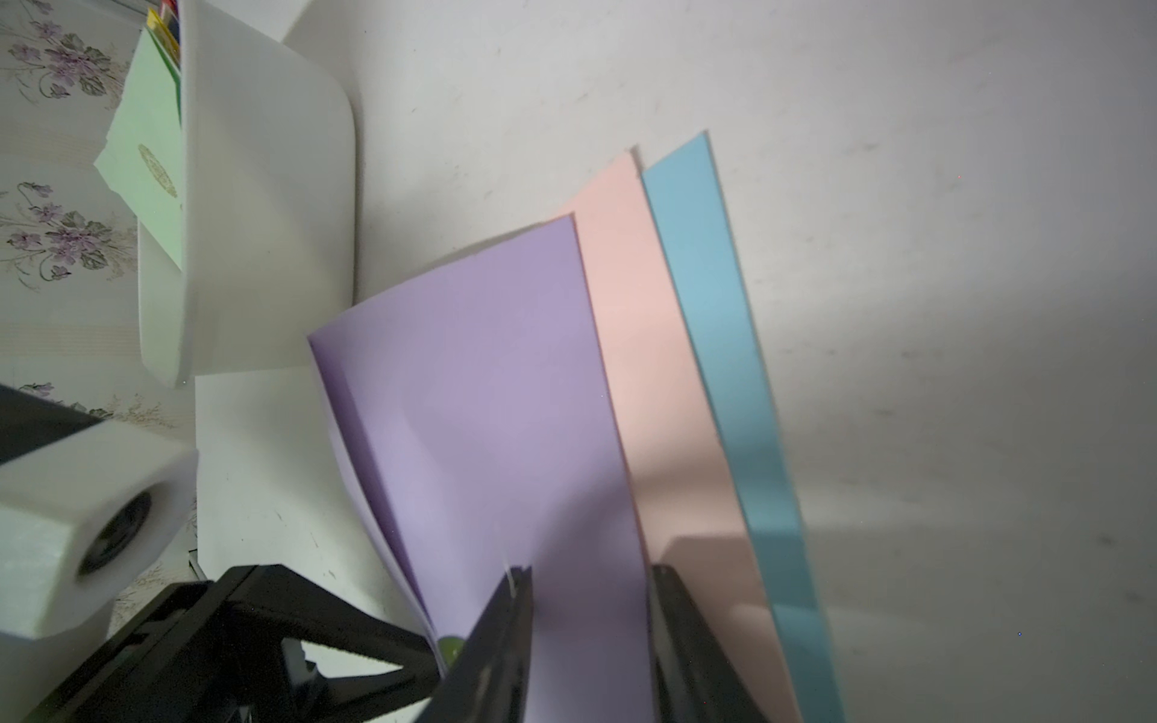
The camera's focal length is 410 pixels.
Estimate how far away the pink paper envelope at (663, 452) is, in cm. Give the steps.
True size: about 2.4 cm
Opposite edges: (626, 463), (718, 436)
Size in pixels = sqrt((718 - 626)^2 + (463 - 436)^2) = 96 px
Depth = focal length * true size / size in pixels = 410 * 2.4 / 96 = 10.2 cm
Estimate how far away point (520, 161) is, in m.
0.125
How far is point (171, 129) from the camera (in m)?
0.189
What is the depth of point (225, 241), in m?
0.156
